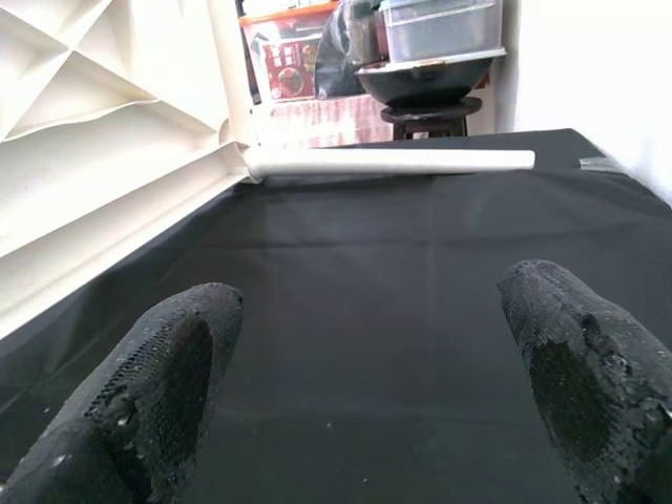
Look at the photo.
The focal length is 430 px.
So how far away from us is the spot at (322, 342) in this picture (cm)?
Approximately 29.2 centimetres
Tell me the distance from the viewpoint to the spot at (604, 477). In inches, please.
Approximately 2.6 inches
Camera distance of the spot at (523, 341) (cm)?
Approximately 8.9 centimetres
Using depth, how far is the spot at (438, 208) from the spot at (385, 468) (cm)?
Approximately 31.5 centimetres
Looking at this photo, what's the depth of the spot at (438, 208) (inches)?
Approximately 18.3 inches
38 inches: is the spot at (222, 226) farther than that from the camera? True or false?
False
